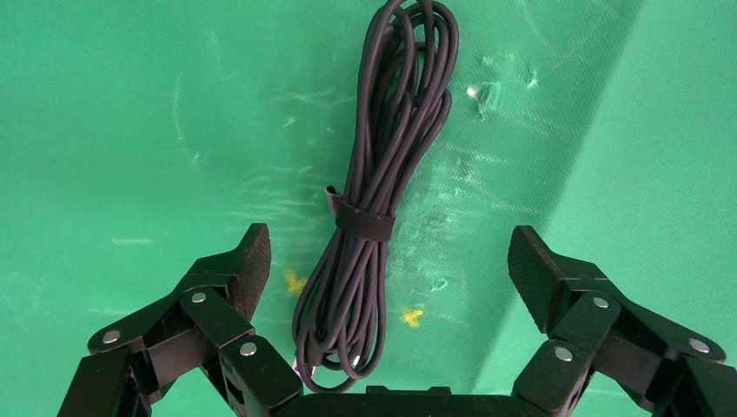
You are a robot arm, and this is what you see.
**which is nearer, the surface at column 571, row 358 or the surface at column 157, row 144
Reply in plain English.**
The closer one is the surface at column 571, row 358.

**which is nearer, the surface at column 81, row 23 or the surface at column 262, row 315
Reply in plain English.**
The closer one is the surface at column 81, row 23.

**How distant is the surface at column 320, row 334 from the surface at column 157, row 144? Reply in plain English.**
About 110 millimetres, straight-line.

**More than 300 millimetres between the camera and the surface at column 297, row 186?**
No

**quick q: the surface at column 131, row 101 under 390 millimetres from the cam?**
Yes

